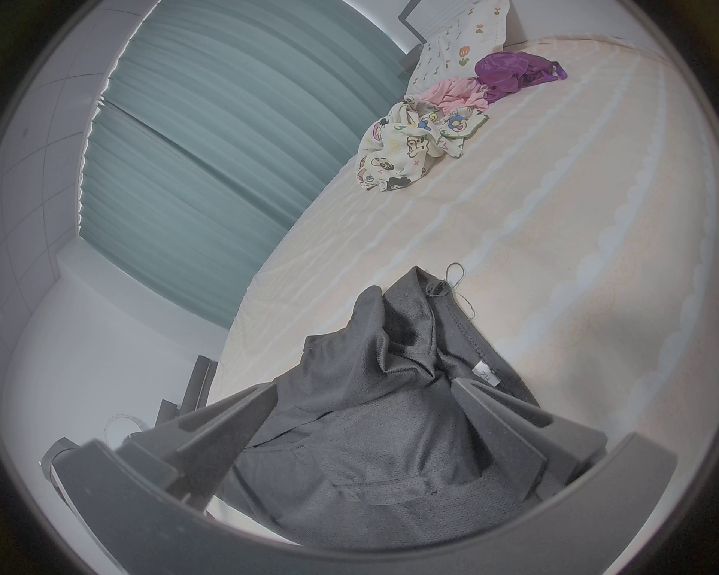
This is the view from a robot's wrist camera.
pixel (427, 427)/pixel (264, 360) farther from lens = pixel (264, 360)
true distance pixel (334, 258) to pixel (264, 360) (meters) = 0.28
pixel (334, 258) or pixel (368, 237) farther away = pixel (334, 258)
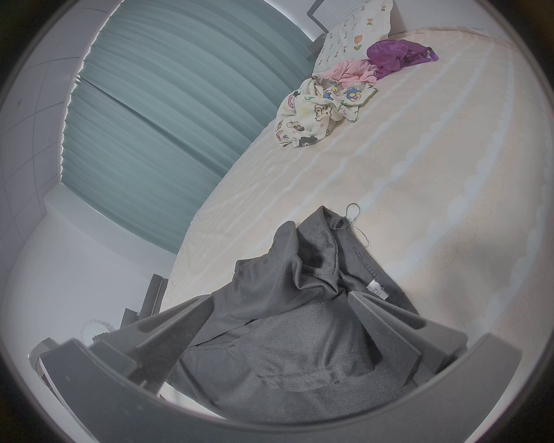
pixel (391, 129)/pixel (209, 94) farther from lens = pixel (209, 94)
true distance pixel (349, 206) to pixel (149, 154) (meters) = 1.96
pixel (198, 316) or pixel (349, 206) farther away = pixel (349, 206)
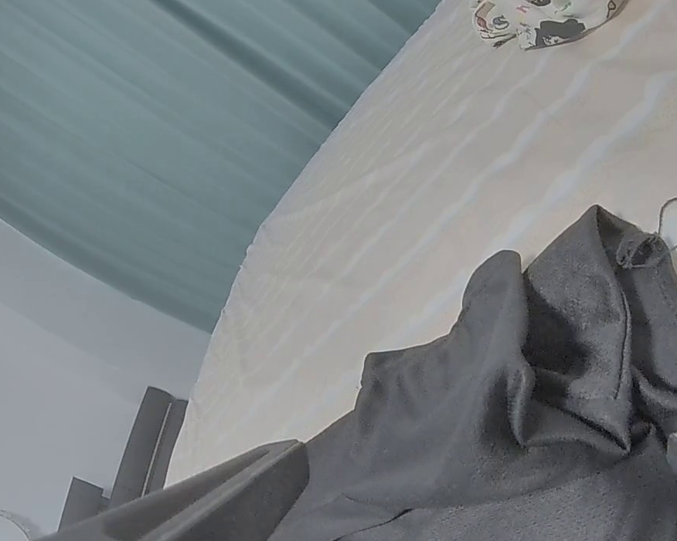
pixel (331, 175)/pixel (503, 137) farther from lens = pixel (331, 175)
true distance pixel (206, 434) to pixel (578, 66) (meters) = 0.82
pixel (206, 434) or pixel (314, 64) farther away = pixel (314, 64)
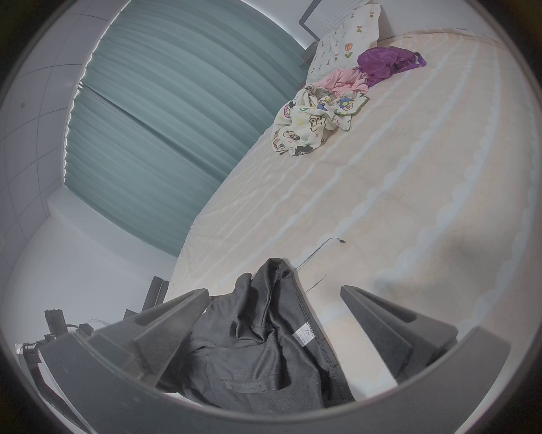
pixel (288, 261)/pixel (219, 219) farther from lens = pixel (219, 219)
true distance pixel (288, 261) to pixel (356, 127) (meters) = 0.28
pixel (255, 82) or pixel (356, 127) farther away = pixel (255, 82)
